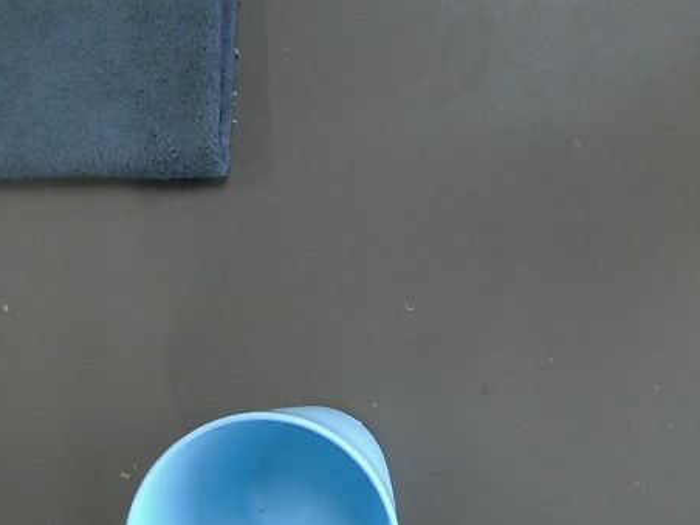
Camera-to-surface at (239, 423) range? 8.4 inches
How far is the surface at (369, 257) from where the picture was taken? 11.2 inches
Estimate how far from the lens the surface at (281, 197) is. 11.4 inches
